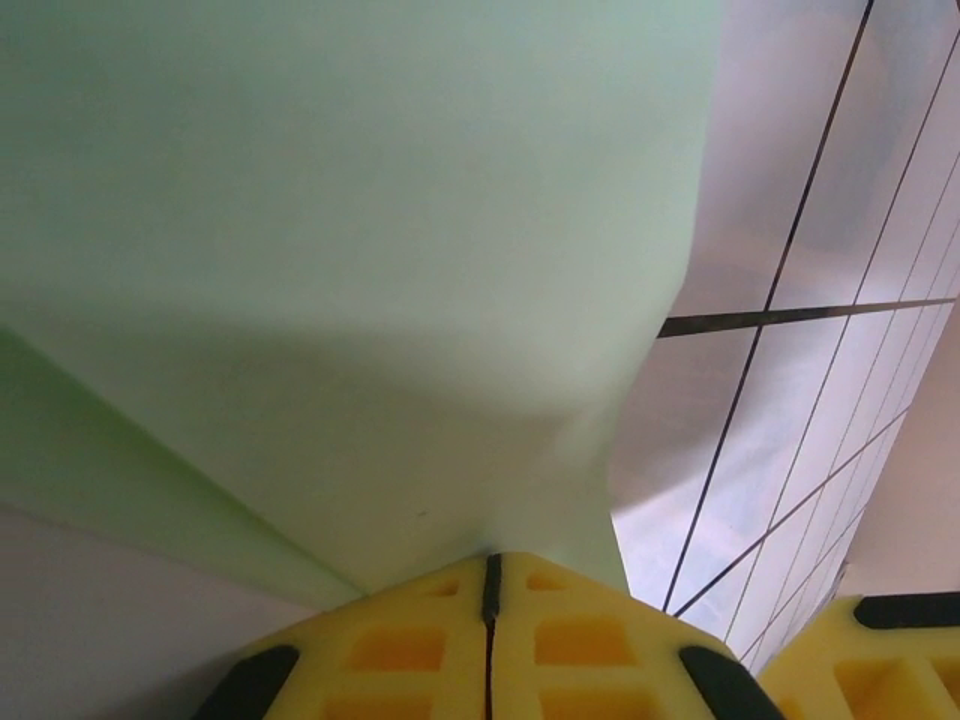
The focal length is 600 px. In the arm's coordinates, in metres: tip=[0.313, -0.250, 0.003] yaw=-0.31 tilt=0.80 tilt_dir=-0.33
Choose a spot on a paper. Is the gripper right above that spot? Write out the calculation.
Paper: pixel (362, 270)
Spot straight below the gripper: (481, 575)
Error right in the image ~ -0.018 m
Error up in the image ~ 0.055 m
Image right, in the arm's axes = (cos(yaw), sin(yaw)) = (cos(-0.31), sin(-0.31)) = (0.952, -0.305)
Image up, in the arm's axes = (-sin(yaw), cos(yaw)) = (0.305, 0.952)
Move = error right * image right + error up * image up = -0.018 * (0.952, -0.305) + 0.055 * (0.305, 0.952) = (0.000, 0.058) m
Goal = tip + move = (0.313, -0.250) + (0.000, 0.058) = (0.313, -0.192) m
Length of the move = sqrt(0.000**2 + 0.058**2) = 0.058 m
Lined up (within 0.02 m)? 0.058 >= 0.02, so no
